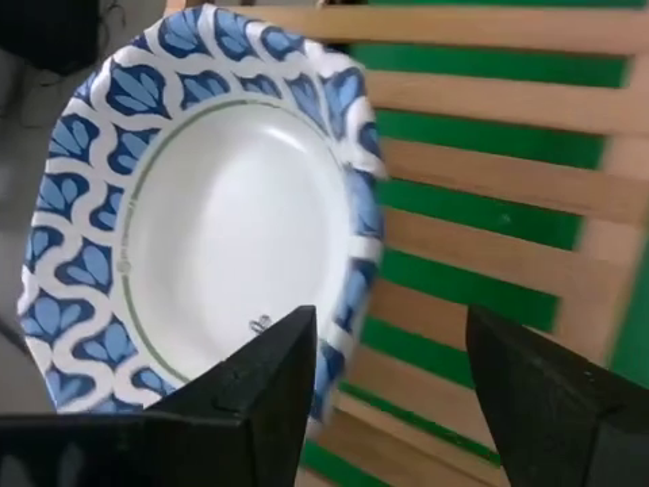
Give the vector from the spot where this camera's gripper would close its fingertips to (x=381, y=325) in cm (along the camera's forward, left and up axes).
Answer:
(6.2, -0.5, -1.2)

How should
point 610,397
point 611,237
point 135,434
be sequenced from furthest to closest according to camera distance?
point 611,237 > point 610,397 > point 135,434

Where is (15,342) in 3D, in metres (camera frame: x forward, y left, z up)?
(2.076, 1.410, -0.455)

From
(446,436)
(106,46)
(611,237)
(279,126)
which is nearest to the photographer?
(611,237)

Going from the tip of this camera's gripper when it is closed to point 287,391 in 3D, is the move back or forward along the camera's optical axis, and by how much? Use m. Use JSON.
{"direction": "back", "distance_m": 0.032}

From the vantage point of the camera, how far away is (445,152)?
158mm

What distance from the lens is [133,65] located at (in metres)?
0.187

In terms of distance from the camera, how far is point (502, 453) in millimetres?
84

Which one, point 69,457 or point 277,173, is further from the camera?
point 277,173

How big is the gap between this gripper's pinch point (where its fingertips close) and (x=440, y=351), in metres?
0.059

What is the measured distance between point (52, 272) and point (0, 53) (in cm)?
276.7

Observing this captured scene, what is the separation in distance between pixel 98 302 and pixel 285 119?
121 millimetres

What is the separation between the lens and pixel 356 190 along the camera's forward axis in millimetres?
123

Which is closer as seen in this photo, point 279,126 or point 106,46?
point 279,126

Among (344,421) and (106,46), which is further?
(106,46)

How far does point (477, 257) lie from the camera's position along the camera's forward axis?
0.148 metres

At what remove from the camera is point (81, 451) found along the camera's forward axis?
0.119ft

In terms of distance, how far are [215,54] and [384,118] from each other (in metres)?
0.071

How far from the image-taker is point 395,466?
0.154m

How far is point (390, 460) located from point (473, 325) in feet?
0.277

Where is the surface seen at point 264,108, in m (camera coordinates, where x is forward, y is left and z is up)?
(0.182, 0.024, 0.055)

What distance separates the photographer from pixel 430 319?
0.153 m

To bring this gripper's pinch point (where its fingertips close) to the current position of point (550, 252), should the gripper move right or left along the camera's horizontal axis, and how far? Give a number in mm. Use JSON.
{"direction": "right", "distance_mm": 56}

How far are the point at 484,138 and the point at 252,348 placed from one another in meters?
0.132

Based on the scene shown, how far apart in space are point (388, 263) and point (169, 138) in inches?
4.62

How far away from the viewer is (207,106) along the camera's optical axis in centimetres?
19.4

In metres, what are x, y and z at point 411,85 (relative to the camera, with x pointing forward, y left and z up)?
(0.168, -0.034, 0.061)
